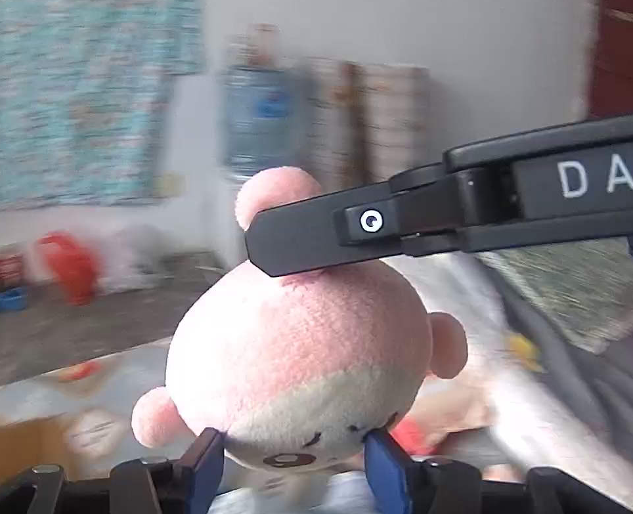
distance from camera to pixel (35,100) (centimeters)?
142.4 cm
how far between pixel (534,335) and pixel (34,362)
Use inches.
50.7 in
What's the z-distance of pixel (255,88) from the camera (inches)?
59.9 in
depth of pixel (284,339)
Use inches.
4.6 in
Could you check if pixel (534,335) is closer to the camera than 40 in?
yes
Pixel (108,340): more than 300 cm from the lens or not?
no
